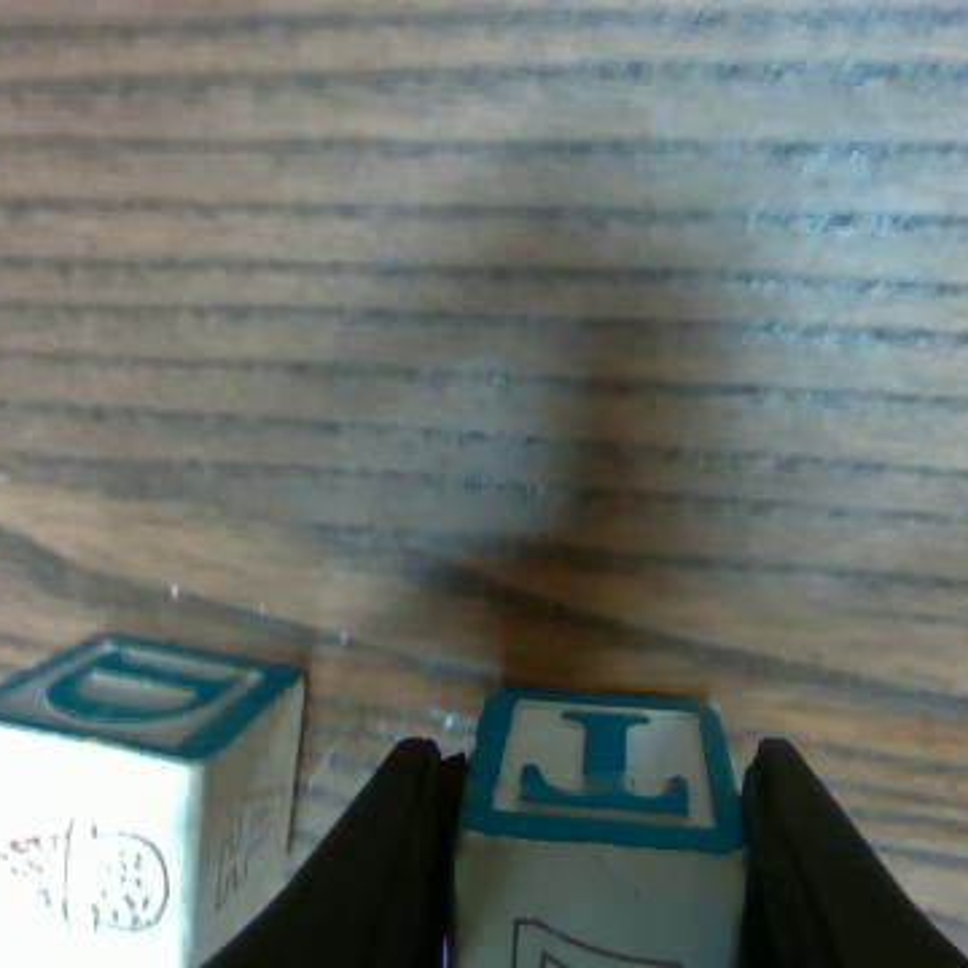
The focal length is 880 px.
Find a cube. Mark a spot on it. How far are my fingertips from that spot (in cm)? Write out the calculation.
Where the fingertips would meet: at (564, 794), depth ≈ 9.5 cm
Cube: at (603, 824), depth ≈ 7.9 cm
Forward = object depth - fingertip depth = 7.9 - 9.5 = -1.6 cm
Right of the fingertips ≈ 0.4 cm
Down from the fingertips ≈ -0.3 cm
Total distance = √(forward² + right² + down²) = √((-1.6)² + 0.4² + (-0.3)²) = 1.7 cm
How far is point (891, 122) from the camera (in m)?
0.10
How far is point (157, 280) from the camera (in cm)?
11.3
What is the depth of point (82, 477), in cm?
11.8
